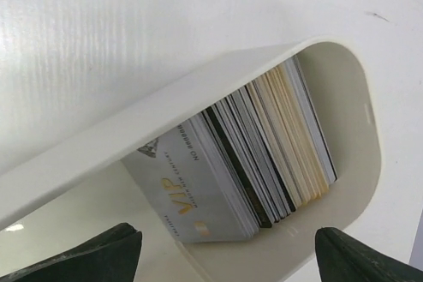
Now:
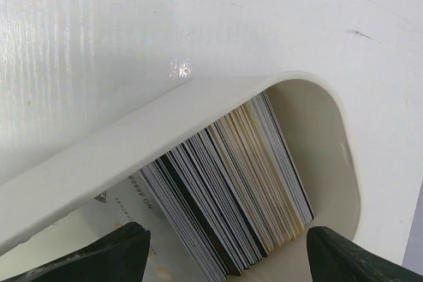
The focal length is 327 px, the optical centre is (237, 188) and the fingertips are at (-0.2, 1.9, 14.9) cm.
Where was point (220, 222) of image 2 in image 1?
[256, 175]
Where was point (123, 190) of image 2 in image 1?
[173, 143]
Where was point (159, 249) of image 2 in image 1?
[200, 201]
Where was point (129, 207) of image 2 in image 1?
[177, 161]
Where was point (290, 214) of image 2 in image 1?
[316, 172]
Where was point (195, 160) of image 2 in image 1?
[236, 115]
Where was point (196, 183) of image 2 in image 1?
[237, 137]
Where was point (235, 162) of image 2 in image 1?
[269, 118]
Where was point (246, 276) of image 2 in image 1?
[276, 228]
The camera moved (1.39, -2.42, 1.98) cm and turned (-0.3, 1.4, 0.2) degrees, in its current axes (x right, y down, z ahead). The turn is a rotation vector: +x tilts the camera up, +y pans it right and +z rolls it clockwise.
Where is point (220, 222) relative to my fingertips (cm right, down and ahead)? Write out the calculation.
Same point in image 1: (256, 175)
Lens distortion: small
Without the rotation = (256, 175) rotated by (0.3, -1.4, -0.2) degrees = (248, 173)
Disparity in y = 173 - 222 = -49 px
Pixels from centre = 173 - 188 = -15 px
Depth = (focal length · move down - pixels from centre · move ahead) / disparity = (327 · (-2.42) - (-15) · 1.98) / (-49) = (-791.34 - (-29.7)) / (-49) = -761.64 / (-49) = 15.5 cm
Right of the camera = (x - centre x) · depth / focal length = (220 - 237) · 15.5 / 327 = -0.8 cm
Down from the camera = (y - centre y) · depth / focal length = (222 - 188) · 15.5 / 327 = 1.6 cm
From the fingertips = (right, down, depth) - fingertips = (-0.8, 1.6, 15.5) - (-0.2, 1.9, 14.9) = (-0.6, -0.3, 0.6) cm
Between the fingers? maybe
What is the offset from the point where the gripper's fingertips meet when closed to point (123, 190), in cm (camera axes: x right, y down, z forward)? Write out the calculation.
Same point in image 1: (173, 143)
Lens distortion: small
Without the rotation = (173, 143) rotated by (0.3, -1.4, -0.2) degrees = (164, 141)
Disparity in y = 141 - 190 = -49 px
Pixels from centre = 141 - 188 = -47 px
Depth = (focal length · move down - pixels from centre · move ahead) / disparity = (327 · (-2.42) - (-47) · 1.98) / (-49) = (-791.34 - (-93.06)) / (-49) = -698.28 / (-49) = 14.3 cm
Right of the camera = (x - centre x) · depth / focal length = (123 - 237) · 14.3 / 327 = -5.0 cm
Down from the camera = (y - centre y) · depth / focal length = (190 - 188) · 14.3 / 327 = 0.1 cm
From the fingertips = (right, down, depth) - fingertips = (-5.0, 0.1, 14.3) - (-0.2, 1.9, 14.9) = (-4.8, -1.8, -0.6) cm
Between the fingers? maybe
